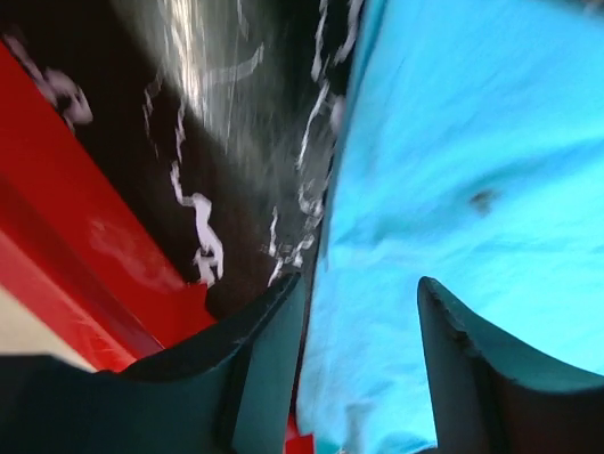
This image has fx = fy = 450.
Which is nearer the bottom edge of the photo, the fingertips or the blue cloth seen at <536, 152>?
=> the fingertips
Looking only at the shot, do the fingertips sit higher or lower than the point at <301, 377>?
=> higher
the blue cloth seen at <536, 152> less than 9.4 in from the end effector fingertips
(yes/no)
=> yes
